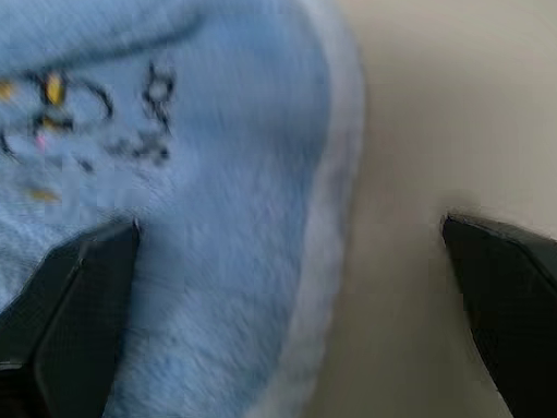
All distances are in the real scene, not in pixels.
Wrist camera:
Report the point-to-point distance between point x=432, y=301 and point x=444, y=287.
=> 0.005 m
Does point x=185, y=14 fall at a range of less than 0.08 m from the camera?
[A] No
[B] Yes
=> [A] No
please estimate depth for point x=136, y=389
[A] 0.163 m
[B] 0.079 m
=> [B] 0.079 m
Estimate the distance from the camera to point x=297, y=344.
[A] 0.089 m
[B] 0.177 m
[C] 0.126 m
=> [A] 0.089 m
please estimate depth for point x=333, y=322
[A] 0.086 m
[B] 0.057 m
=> [A] 0.086 m
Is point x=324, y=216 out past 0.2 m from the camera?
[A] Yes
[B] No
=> [B] No
